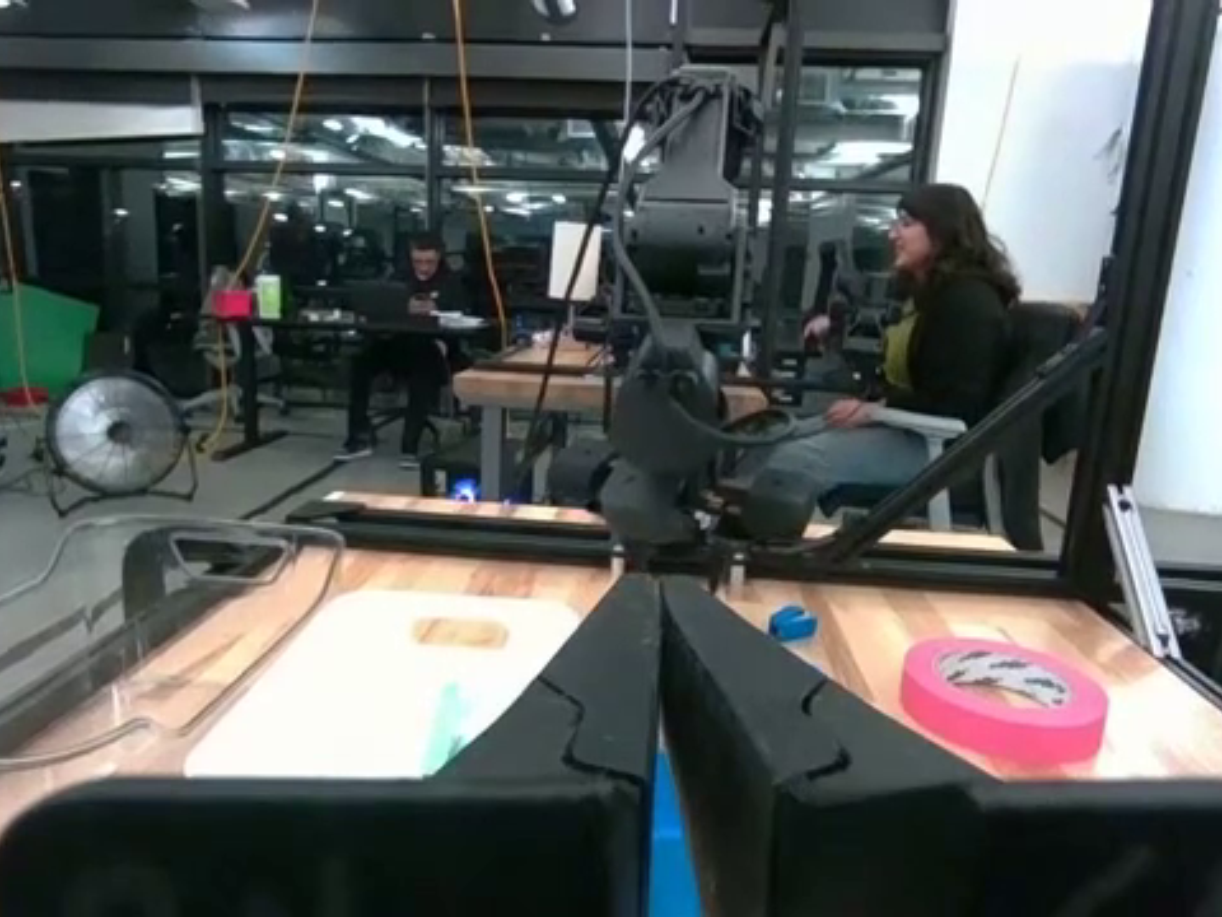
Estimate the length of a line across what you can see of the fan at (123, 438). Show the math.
Real size ~ 57.2 cm
Edges: (46, 449), (187, 429)
Size in the image = sqrt((187 - 46)**2 + (449 - 429)**2) = 142 px
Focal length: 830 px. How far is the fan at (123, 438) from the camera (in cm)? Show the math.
Depth = focal length * real size / size in the image = 830 * 57.2 / 142 = 334.3 cm
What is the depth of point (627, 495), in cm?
54.4
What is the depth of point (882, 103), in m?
4.033
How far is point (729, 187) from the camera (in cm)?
53.8
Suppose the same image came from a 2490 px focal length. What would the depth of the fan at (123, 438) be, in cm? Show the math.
Depth = focal length * real size / size in the image = 2490 * 57.2 / 142 = 1003.0 cm
